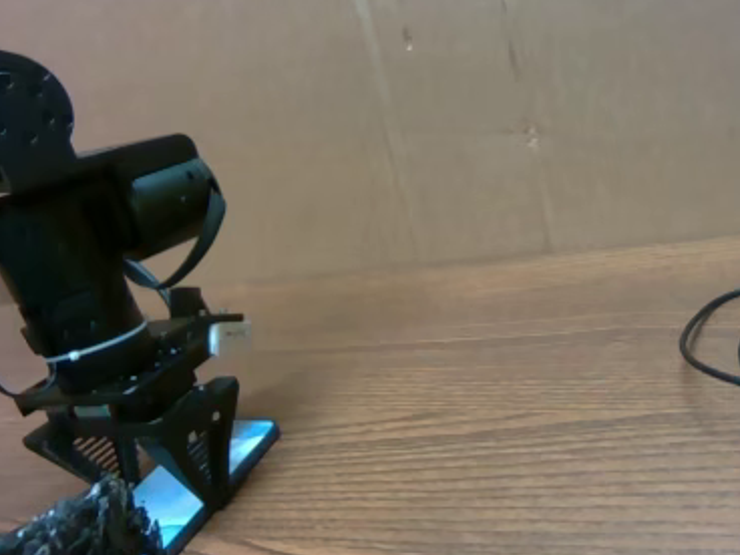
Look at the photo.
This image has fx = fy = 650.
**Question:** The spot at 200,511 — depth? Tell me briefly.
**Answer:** Roughly 42 cm from the viewpoint.

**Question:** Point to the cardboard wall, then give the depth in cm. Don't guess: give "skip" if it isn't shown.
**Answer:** 640,85, 53 cm

